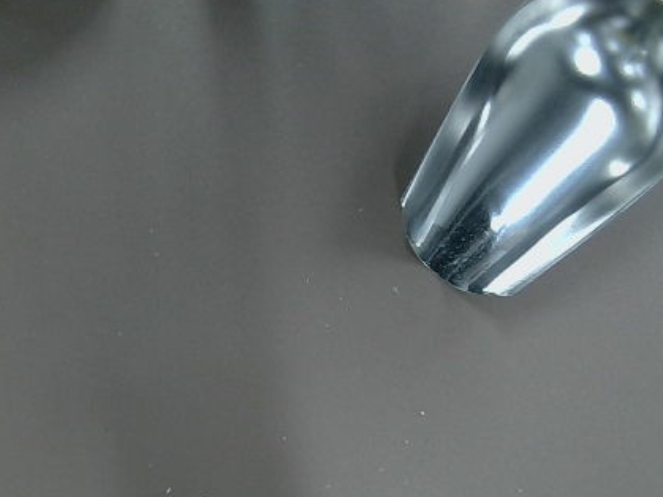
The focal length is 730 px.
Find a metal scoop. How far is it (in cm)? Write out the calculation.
Pixel: (579, 106)
Edges: (484, 55), (658, 178)
Span in pixels = √((658 − 484)² + (178 − 55)²) = 213 px
True span ≈ 9.8 cm
Depth = focal length × true span / span in pixels = 730 × 9.8 / 213 = 33.6 cm
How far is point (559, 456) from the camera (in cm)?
36.7
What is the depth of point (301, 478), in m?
0.372
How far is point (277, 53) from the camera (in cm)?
36.8
